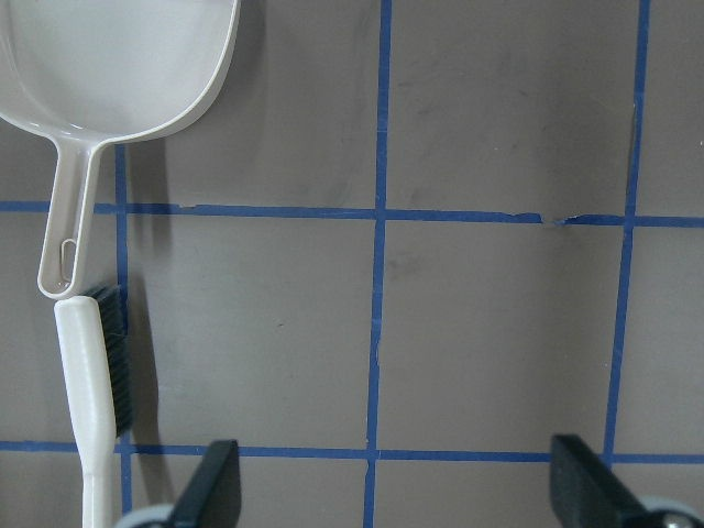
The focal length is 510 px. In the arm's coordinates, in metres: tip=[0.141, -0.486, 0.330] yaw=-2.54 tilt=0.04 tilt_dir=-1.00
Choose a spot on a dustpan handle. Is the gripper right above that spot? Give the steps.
Dustpan handle: pixel (59, 279)
Spot straight below the gripper: (368, 306)
Gap right in the picture ≈ -0.266 m
Gap up in the picture ≈ 0.035 m
Picture right, in the arm's axes = (cos(yaw), sin(yaw)) = (cos(-2.54), sin(-2.54)) = (-0.824, -0.566)
Picture up, in the arm's axes = (-sin(yaw), cos(yaw)) = (0.566, -0.824)
Move = gap right × picture right + gap up × picture up = -0.266 × (-0.824, -0.566) + 0.035 × (0.566, -0.824) = (0.239, 0.122) m
New position = tip + move = (0.141, -0.486) + (0.239, 0.122) = (0.380, -0.364) m
Length of the move = √(0.239² + 0.122²) = 0.268 m
Lined up (within 0.02 m)? 0.268 ≥ 0.02, so no
